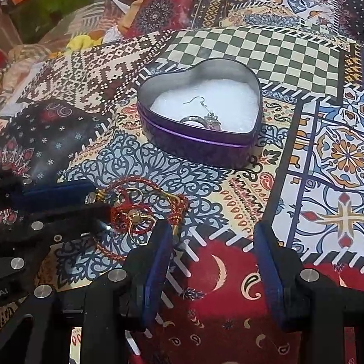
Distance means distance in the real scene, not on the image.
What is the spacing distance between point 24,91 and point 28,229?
33.3 cm

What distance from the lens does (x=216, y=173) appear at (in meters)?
0.176

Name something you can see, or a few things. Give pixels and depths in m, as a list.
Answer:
- bedspread (361, 161): 0.164 m
- earring (213, 122): 0.171 m

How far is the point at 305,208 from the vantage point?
0.151 metres

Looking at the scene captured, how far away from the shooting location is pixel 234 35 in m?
0.262

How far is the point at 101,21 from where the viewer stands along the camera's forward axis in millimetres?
846

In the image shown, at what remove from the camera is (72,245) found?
147mm

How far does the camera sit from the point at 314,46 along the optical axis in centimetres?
23.9

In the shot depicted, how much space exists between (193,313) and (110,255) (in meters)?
0.061

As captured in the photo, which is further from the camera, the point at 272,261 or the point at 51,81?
the point at 51,81

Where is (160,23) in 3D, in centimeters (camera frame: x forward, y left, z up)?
(51.0, 6.0, 36.9)

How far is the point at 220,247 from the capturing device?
13.6 centimetres

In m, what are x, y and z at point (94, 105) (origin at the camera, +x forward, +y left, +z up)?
(0.273, 0.104, 0.087)

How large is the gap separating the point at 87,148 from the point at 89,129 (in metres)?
0.030

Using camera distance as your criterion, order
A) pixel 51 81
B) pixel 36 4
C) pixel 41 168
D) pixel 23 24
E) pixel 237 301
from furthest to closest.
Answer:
pixel 23 24, pixel 36 4, pixel 51 81, pixel 41 168, pixel 237 301

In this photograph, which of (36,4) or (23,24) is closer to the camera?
(36,4)

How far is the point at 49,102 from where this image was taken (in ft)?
0.894
